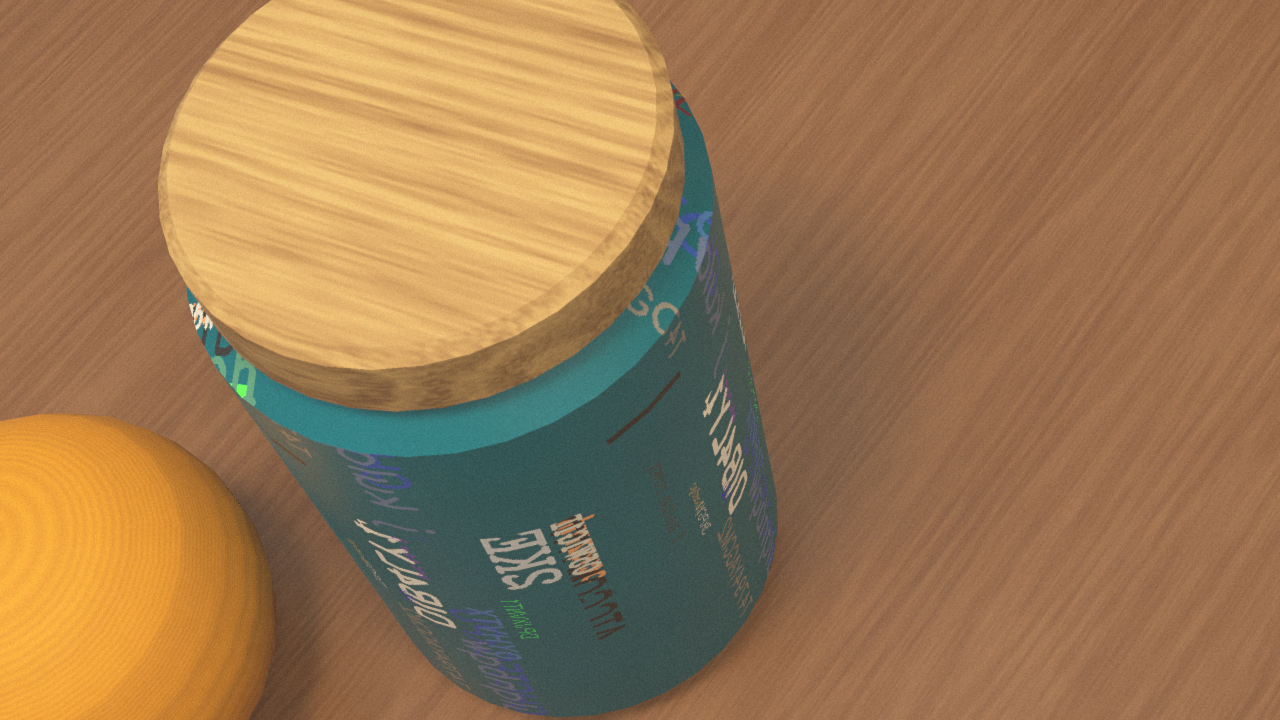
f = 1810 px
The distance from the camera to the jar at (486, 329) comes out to 8.8 inches.
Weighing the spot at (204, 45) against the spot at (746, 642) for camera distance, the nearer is the spot at (746, 642).
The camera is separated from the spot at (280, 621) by 13.9 inches.
